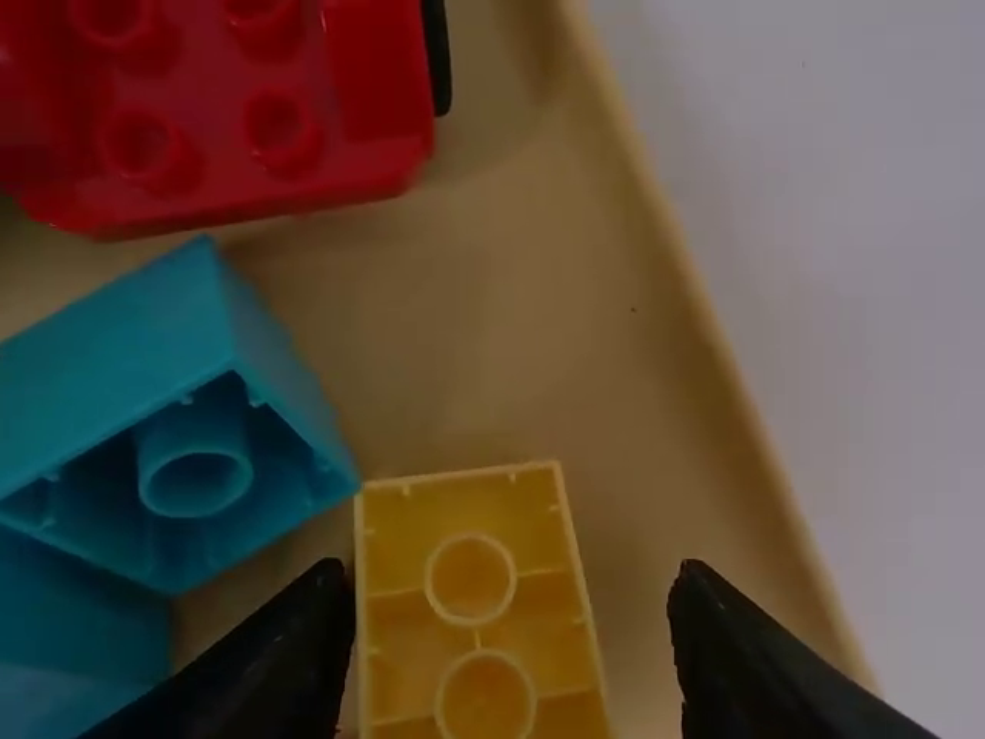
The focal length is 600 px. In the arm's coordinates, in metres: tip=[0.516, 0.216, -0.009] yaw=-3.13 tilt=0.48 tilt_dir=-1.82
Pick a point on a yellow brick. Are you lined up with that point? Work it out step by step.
Yellow brick: at (473, 573)
Going straight down, the gripper lands at: (508, 593)
Error right in the picture ~ -0.006 m
Error up in the picture ~ 0.005 m
Picture right, in the arm's axes = (cos(yaw), sin(yaw)) = (cos(-3.13), sin(-3.13)) = (-1.000, -0.012)
Picture up, in the arm's axes = (-sin(yaw), cos(yaw)) = (0.012, -1.000)
Move = error right * picture right + error up * picture up = -0.006 * (-1.000, -0.012) + 0.005 * (0.012, -1.000) = (0.006, -0.005) m
Target = tip + move = (0.516, 0.216) + (0.006, -0.005) = (0.522, 0.211) m
Distance to move = sqrt(0.006**2 + (-0.005)**2) = 0.008 m
Lined up (within 0.02 m)? 0.008 < 0.02, so yes
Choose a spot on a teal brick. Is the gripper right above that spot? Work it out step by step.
Teal brick: at (133, 361)
Going straight down, the gripper lands at: (508, 593)
Error right in the picture ~ -0.048 m
Error up in the picture ~ 0.037 m
Picture right, in the arm's axes = (cos(yaw), sin(yaw)) = (cos(-3.13), sin(-3.13)) = (-1.000, -0.012)
Picture up, in the arm's axes = (-sin(yaw), cos(yaw)) = (0.012, -1.000)
Move = error right * picture right + error up * picture up = -0.048 * (-1.000, -0.012) + 0.037 * (0.012, -1.000) = (0.048, -0.036) m
Target = tip + move = (0.516, 0.216) + (0.048, -0.036) = (0.564, 0.180) m
Distance to move = sqrt(0.048**2 + (-0.036)**2) = 0.060 m
Lined up (within 0.02 m)? 0.060 >= 0.02, so no
